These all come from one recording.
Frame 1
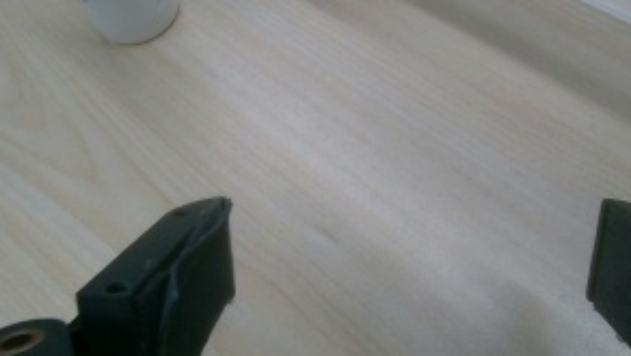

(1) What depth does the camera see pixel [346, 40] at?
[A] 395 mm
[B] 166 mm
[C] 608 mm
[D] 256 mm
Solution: B
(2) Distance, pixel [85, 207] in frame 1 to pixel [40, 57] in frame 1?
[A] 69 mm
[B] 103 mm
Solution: A
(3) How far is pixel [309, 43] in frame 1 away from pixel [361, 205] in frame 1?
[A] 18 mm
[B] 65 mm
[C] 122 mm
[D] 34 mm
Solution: B
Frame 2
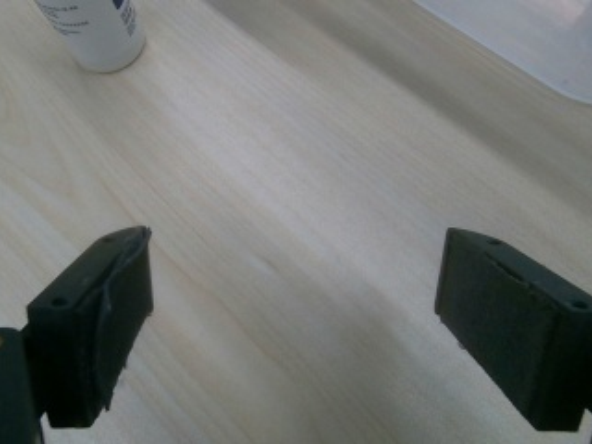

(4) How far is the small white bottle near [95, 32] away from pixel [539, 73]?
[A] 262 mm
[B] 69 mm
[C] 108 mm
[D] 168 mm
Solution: D
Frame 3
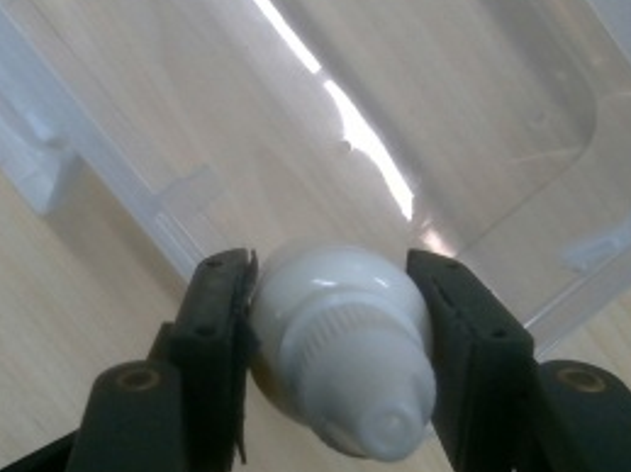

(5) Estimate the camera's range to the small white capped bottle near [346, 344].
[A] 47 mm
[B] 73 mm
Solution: B
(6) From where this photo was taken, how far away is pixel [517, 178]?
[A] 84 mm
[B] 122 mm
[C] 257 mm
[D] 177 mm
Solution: C
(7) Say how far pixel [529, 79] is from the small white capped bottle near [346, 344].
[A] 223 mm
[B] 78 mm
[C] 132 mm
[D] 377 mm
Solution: A
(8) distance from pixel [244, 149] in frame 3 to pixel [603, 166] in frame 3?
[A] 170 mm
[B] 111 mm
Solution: A
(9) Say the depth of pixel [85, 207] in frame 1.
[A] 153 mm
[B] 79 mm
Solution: A
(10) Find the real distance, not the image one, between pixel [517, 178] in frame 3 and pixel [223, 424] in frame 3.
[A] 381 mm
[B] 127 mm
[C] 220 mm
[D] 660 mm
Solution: C
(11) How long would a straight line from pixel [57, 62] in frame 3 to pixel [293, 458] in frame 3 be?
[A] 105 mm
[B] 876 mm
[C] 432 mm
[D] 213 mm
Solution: D
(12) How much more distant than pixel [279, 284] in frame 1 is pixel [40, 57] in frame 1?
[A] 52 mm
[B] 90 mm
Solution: A
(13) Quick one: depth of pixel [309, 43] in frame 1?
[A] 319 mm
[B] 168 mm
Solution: B
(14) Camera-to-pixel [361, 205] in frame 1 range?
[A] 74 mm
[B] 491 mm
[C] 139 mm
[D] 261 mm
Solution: C
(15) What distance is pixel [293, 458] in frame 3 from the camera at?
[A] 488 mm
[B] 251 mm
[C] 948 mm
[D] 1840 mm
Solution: B
